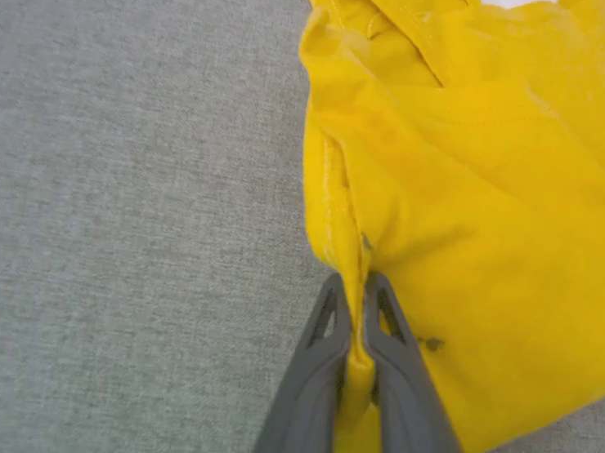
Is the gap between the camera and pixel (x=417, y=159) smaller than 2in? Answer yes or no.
no

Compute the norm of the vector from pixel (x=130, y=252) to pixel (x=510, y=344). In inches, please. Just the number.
4.6

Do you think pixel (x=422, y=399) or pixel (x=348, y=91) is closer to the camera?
pixel (x=422, y=399)

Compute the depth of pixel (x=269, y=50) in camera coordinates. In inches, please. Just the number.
6.4

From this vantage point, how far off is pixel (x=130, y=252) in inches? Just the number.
5.1

